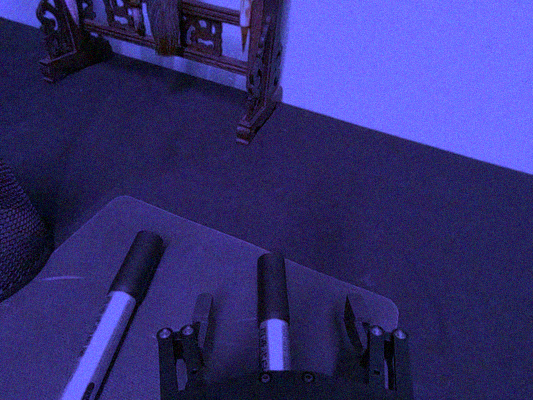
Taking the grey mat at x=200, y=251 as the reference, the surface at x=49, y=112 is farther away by 10.9 centimetres.
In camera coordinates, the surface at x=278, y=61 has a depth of 35.0 centimetres.
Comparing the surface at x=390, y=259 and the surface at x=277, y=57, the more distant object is the surface at x=277, y=57.
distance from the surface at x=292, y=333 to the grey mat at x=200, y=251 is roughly 8.6 centimetres
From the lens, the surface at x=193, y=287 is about 21.6 centimetres away.
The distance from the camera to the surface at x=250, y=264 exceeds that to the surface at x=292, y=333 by 3.2 centimetres.
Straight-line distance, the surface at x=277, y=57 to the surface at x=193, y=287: 24.5 centimetres.
